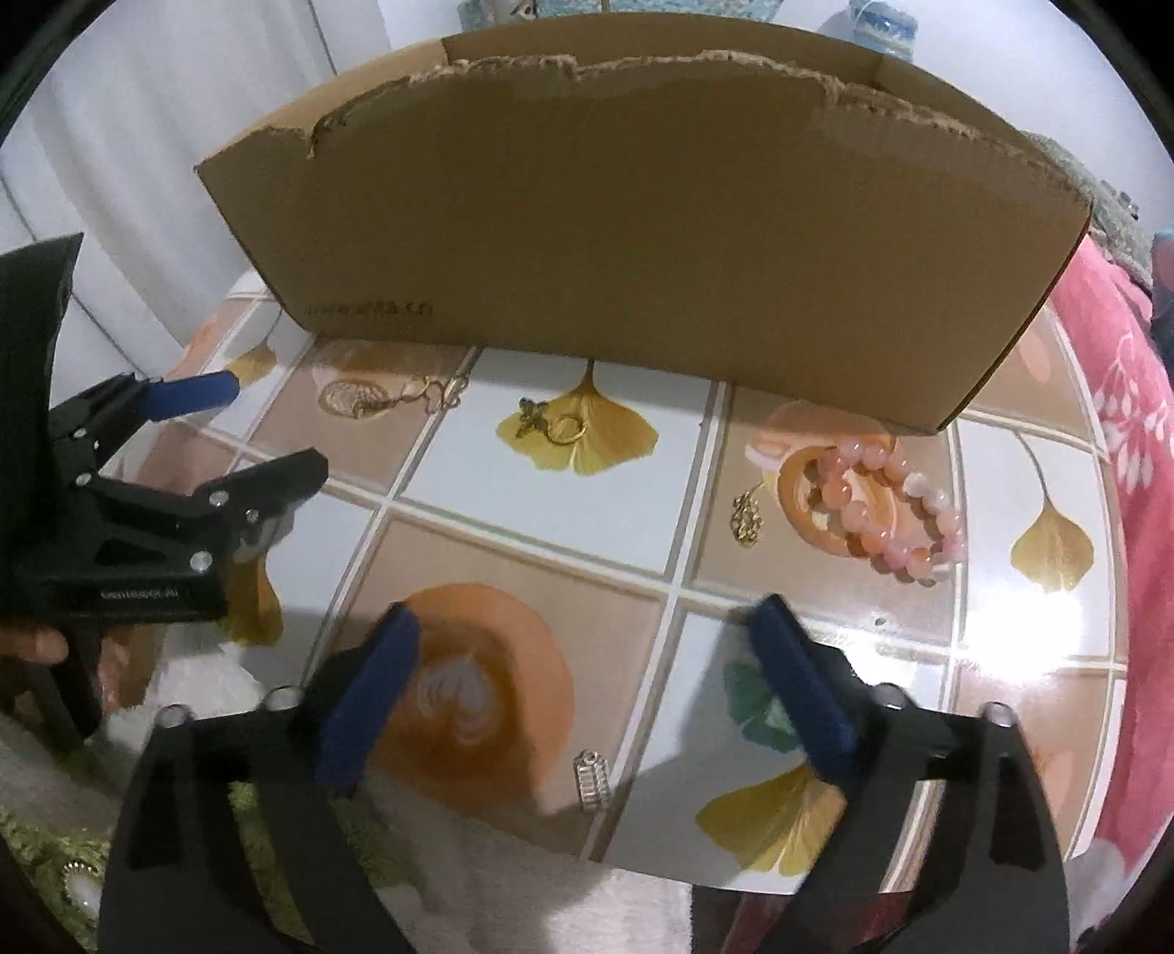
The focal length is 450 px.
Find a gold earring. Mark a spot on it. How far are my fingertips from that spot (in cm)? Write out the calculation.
Where the fingertips would meet: at (584, 609), depth ≈ 12.9 cm
Gold earring: at (551, 426), depth ≈ 15.1 cm
Forward = object depth - fingertip depth = 15.1 - 12.9 = 2.2 cm
Right of the fingertips ≈ -1.1 cm
Down from the fingertips ≈ -5.6 cm
Distance = √(forward² + right² + down²) = √(2.2² + (-1.1)² + (-5.6)²) = 6.1 cm
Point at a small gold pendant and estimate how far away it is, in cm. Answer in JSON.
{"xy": [747, 518], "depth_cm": 12.9}
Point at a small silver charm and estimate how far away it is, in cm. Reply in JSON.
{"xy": [593, 780], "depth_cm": 10.0}
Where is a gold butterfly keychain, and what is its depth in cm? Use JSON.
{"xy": [409, 392], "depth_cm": 16.6}
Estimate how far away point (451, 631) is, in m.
0.122
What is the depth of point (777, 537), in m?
0.125
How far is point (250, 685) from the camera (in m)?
0.116
